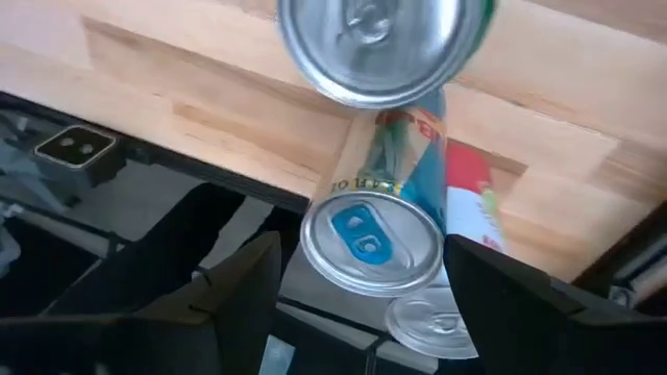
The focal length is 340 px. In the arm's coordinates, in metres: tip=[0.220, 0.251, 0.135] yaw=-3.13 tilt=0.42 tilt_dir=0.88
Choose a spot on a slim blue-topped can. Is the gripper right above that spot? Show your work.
Slim blue-topped can: pixel (372, 245)
Where the gripper would land: (378, 225)
Offset right in the picture ≈ 0.000 m
Offset up in the picture ≈ -0.008 m
Picture right, in the arm's axes = (cos(yaw), sin(yaw)) = (cos(-3.13), sin(-3.13)) = (-1.000, -0.012)
Picture up, in the arm's axes = (-sin(yaw), cos(yaw)) = (0.012, -1.000)
Move = offset right × picture right + offset up × picture up = 0.000 × (-1.000, -0.012) + (-0.008) × (0.012, -1.000) = (0.000, 0.008) m
Target = tip + move = (0.220, 0.251) + (0.000, 0.008) = (0.220, 0.259) m
Length of the move = √(0.000² + 0.008²) = 0.008 m
Lined up (within 0.02 m)? 0.008 < 0.02, so yes
